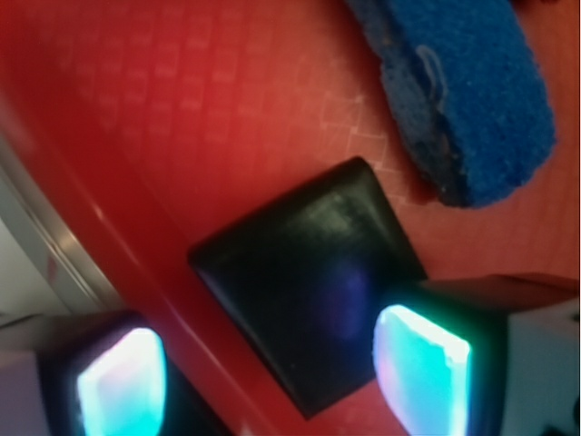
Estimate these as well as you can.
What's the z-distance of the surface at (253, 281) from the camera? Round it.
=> approximately 7cm
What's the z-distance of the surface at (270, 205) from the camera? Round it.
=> approximately 8cm
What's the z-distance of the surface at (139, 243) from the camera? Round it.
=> approximately 7cm
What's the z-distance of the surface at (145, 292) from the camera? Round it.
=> approximately 7cm
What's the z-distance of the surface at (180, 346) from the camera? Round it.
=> approximately 7cm
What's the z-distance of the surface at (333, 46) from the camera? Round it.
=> approximately 8cm
